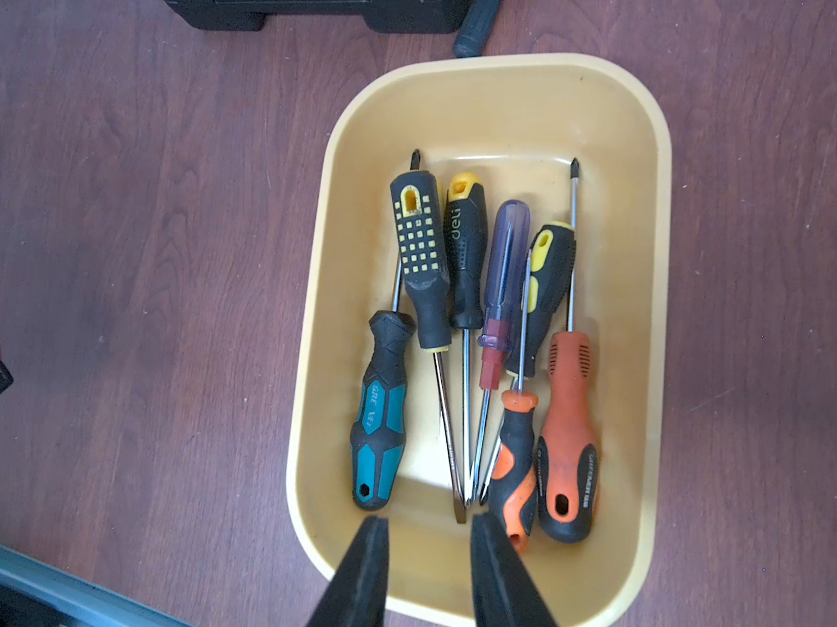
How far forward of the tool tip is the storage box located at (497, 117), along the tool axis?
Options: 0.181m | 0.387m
0.181m
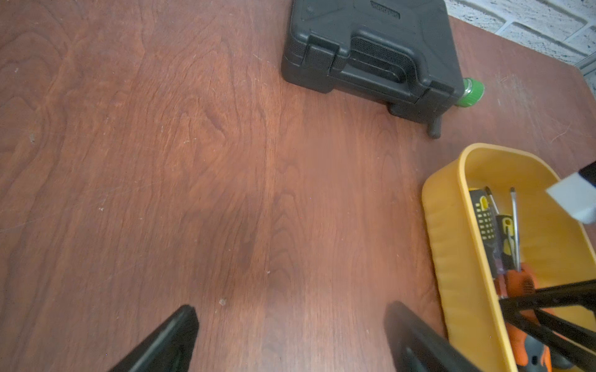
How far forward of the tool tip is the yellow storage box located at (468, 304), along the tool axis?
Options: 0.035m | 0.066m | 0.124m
0.066m
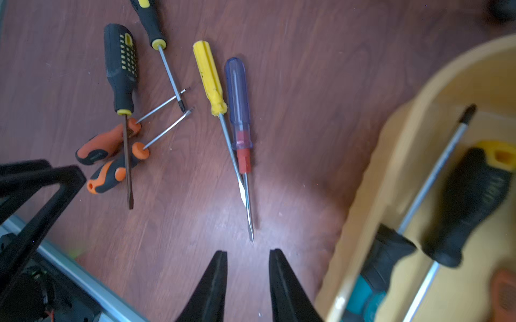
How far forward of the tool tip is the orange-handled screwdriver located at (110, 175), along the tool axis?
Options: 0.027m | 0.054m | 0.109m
0.109m
